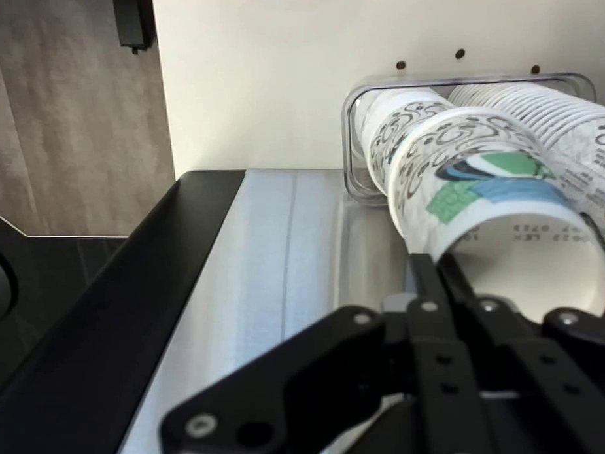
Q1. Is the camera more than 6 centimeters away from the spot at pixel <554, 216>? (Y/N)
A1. Y

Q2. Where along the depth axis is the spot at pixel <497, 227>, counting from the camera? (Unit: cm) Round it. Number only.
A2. 16

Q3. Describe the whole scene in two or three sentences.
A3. A black gripper with visible screws is reaching toward a patterned paper cup at the right. More paper cups lie stacked on their sides in a clear container against a pale surface. To the left are a shiny metallic panel with a black edge and a brownish-grey floor.

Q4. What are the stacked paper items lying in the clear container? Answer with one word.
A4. Cups

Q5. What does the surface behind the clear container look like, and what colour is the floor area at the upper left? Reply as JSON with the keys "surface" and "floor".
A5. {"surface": "plain, off-white", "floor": "brownish-grey"}

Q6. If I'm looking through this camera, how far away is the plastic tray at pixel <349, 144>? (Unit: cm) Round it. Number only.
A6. 42

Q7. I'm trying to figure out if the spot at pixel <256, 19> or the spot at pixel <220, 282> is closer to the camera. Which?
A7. spot at pixel <220, 282>

